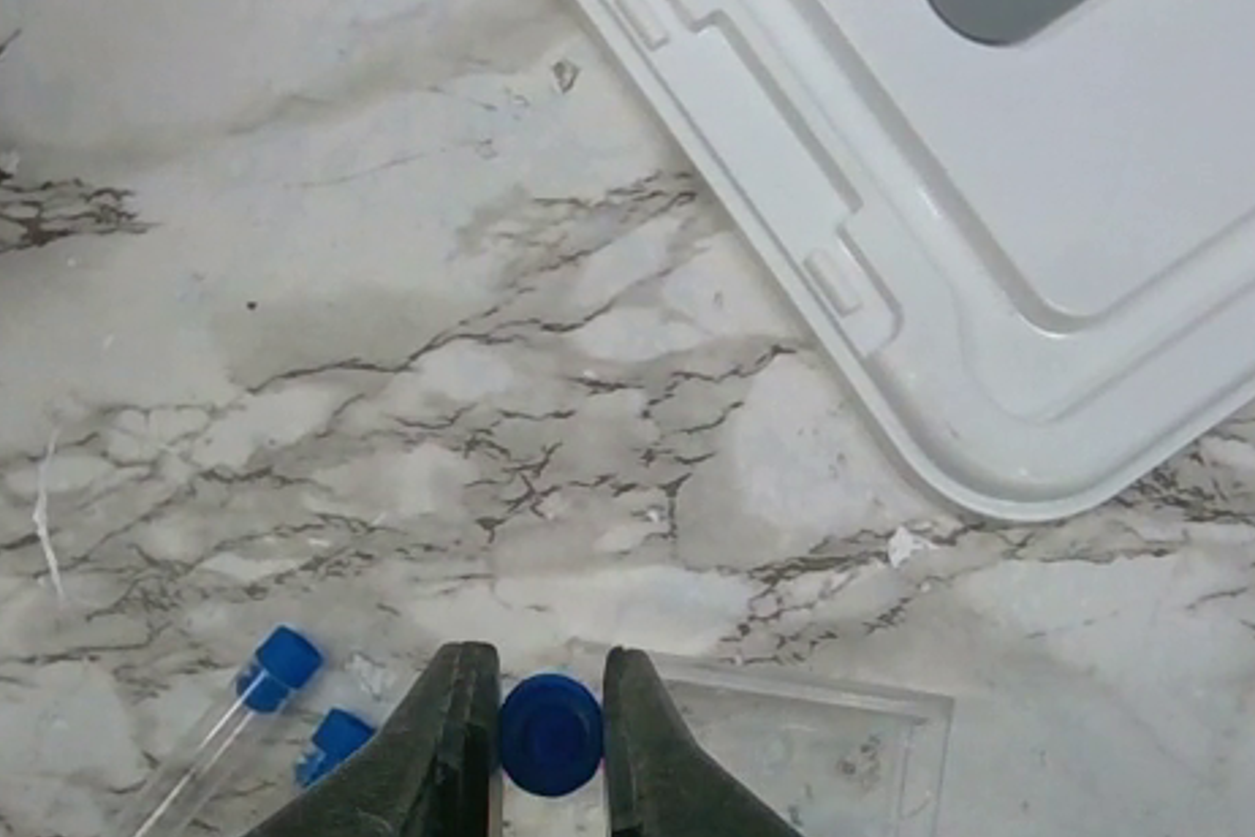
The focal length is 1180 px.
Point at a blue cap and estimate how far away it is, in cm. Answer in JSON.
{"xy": [552, 724], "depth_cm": 13.4}
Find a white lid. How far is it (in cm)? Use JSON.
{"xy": [1082, 218], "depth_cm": 25.4}
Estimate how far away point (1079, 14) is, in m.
0.26
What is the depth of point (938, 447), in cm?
25.1
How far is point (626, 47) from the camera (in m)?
0.26
